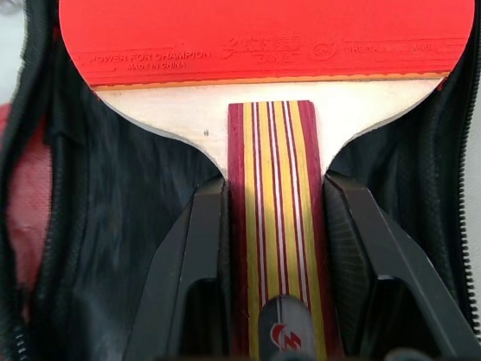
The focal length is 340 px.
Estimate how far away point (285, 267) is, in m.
0.078
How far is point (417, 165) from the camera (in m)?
0.119
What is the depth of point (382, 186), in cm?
12.1
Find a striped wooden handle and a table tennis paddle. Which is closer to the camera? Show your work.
Striped wooden handle: pixel (274, 175), depth ≈ 8.7 cm
Table tennis paddle: pixel (260, 55), depth ≈ 10.8 cm
Compare the depths: 8.7 < 10.8
Closer to the camera: striped wooden handle
